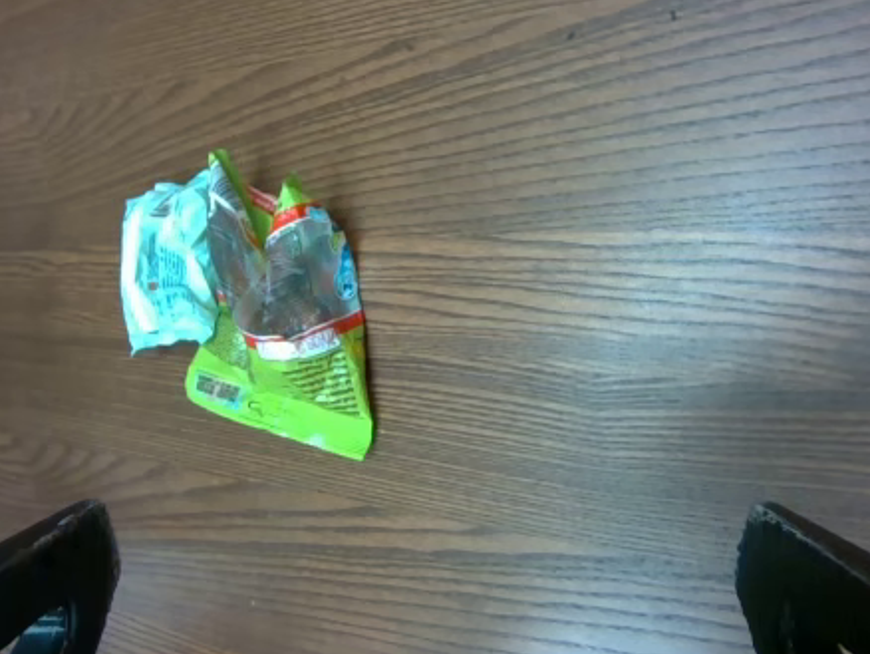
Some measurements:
Prompt: Along the approach direction, how far is the green snack bag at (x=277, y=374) past the fingertips? No need to be exact.
Response: roughly 254 mm

Prompt: Tell me the sideways distance I'd have to cover to line up with the green snack bag. No need to be exact.
Response: left 88 mm

